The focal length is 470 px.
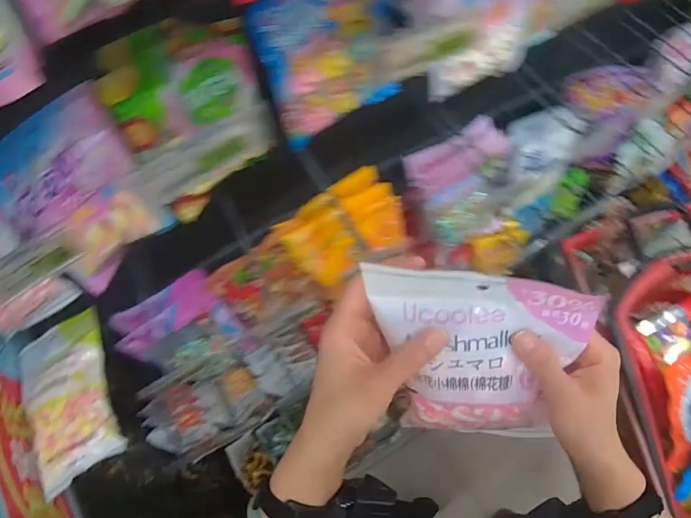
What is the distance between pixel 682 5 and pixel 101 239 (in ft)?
4.280

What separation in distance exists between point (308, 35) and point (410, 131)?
625 mm

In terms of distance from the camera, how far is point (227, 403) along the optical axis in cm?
85.0

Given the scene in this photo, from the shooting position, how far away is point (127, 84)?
15.91 inches

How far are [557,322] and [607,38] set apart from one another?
2.524 ft

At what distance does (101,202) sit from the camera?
459 mm

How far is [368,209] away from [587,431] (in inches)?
16.51

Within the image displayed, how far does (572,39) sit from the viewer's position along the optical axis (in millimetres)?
762

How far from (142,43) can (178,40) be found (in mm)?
39

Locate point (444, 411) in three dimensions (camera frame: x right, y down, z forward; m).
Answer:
(0.075, 0.122, 0.358)

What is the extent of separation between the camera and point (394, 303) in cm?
31.3

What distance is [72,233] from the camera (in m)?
0.453

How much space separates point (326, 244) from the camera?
625mm

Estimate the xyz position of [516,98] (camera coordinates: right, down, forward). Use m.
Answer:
(0.363, -0.356, 0.942)

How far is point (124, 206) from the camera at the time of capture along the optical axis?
0.482 m

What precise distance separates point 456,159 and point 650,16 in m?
0.595

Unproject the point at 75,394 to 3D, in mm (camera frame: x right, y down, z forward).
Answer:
(-339, 160, 493)

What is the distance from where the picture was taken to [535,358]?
0.979ft
